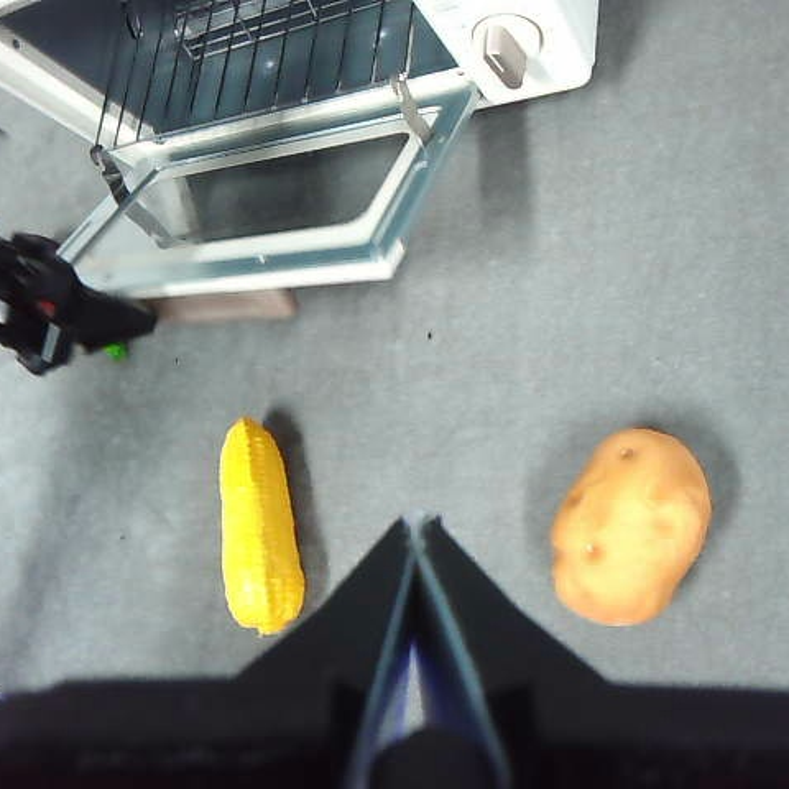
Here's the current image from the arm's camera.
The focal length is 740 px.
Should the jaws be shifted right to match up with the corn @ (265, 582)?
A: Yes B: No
B: No

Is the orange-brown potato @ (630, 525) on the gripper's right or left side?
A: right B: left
A: right

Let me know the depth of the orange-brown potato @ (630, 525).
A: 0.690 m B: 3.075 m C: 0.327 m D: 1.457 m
C: 0.327 m

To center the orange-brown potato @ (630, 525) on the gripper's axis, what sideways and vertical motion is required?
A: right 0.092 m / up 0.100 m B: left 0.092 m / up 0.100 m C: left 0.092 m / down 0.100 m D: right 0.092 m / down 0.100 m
D: right 0.092 m / down 0.100 m

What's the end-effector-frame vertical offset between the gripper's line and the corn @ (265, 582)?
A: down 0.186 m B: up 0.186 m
A: down 0.186 m

